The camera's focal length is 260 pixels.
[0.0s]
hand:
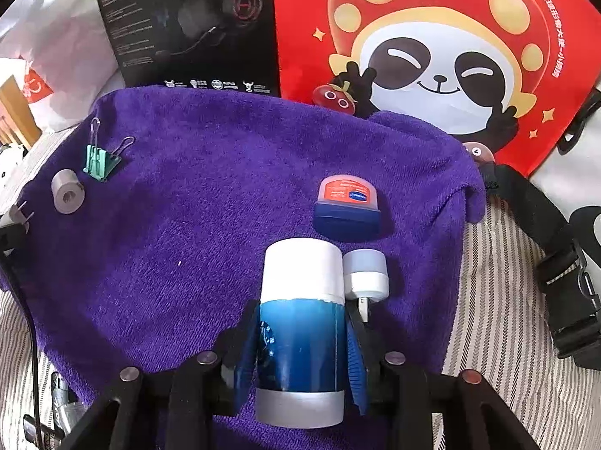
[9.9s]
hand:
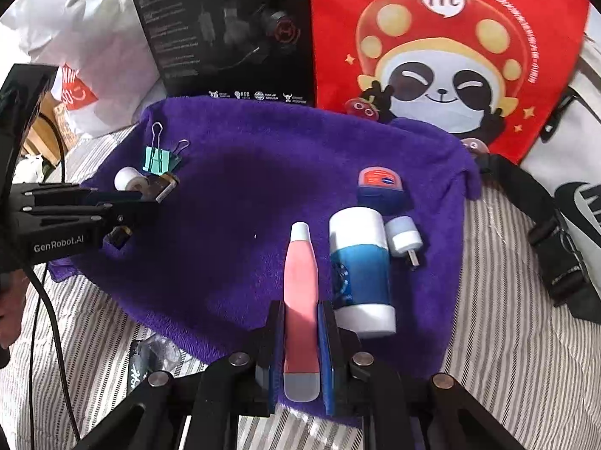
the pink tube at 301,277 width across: 0.6 in
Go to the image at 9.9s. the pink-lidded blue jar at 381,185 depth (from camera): 7.2 in
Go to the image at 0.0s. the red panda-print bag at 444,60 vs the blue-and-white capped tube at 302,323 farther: The red panda-print bag
